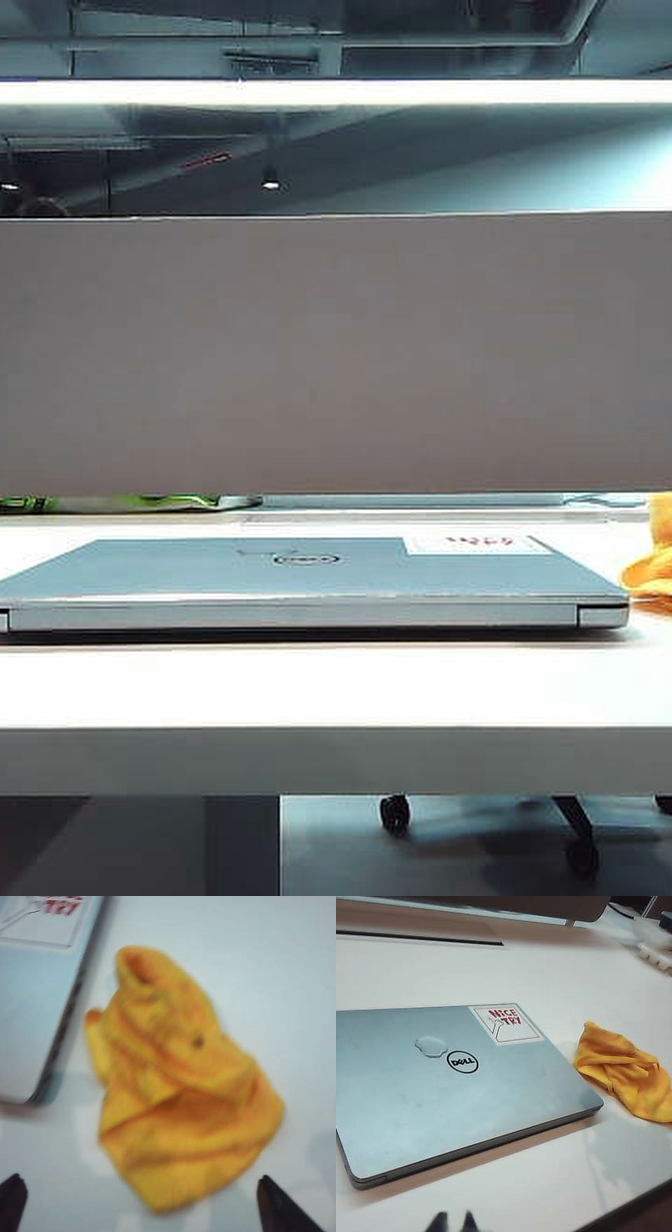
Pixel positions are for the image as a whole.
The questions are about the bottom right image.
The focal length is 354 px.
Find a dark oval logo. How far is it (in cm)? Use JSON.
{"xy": [462, 1061], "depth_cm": 43.8}
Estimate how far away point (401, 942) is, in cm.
64.3
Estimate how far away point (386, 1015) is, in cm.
45.3
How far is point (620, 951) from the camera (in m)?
1.01
